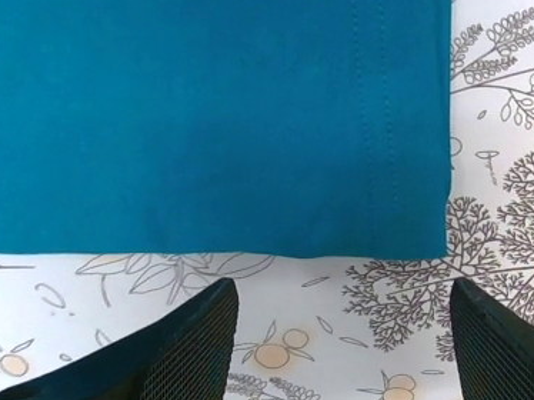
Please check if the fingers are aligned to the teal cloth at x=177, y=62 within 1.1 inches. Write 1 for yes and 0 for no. 0
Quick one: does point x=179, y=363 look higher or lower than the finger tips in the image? lower
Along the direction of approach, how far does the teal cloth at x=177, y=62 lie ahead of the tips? 1.9 inches
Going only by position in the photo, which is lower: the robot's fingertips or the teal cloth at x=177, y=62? the robot's fingertips
